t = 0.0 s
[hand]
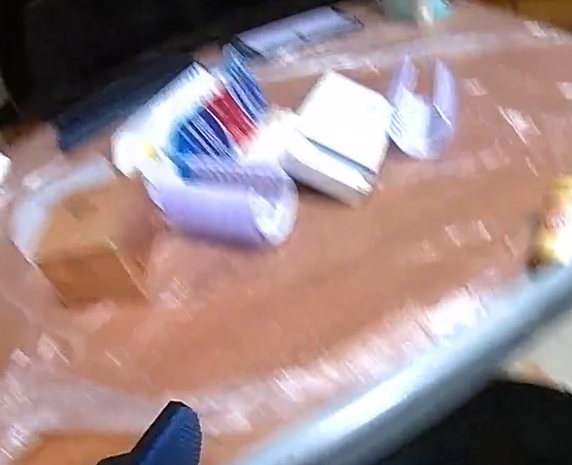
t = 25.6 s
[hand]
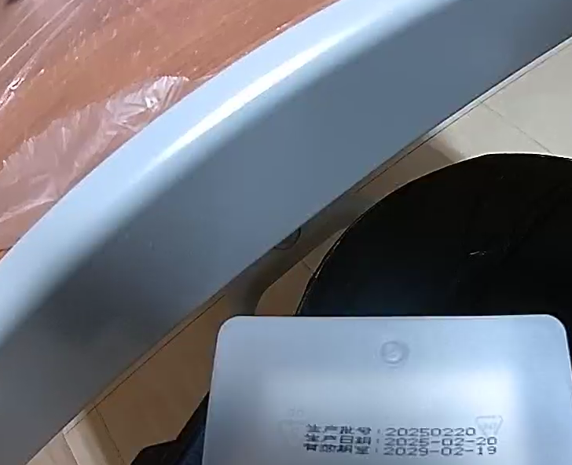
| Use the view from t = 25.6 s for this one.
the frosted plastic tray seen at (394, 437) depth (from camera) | 0.087 m |
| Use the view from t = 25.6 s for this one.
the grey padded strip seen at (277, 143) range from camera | 0.083 m |
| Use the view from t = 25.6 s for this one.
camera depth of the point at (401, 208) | 0.239 m |
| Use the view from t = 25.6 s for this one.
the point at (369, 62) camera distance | 0.081 m |
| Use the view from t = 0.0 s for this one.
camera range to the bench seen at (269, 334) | 0.222 m |
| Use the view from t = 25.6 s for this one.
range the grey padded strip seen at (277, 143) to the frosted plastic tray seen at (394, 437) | 0.060 m |
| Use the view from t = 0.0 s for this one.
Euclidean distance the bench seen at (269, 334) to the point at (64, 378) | 0.115 m |
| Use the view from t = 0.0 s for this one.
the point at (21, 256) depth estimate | 0.319 m |
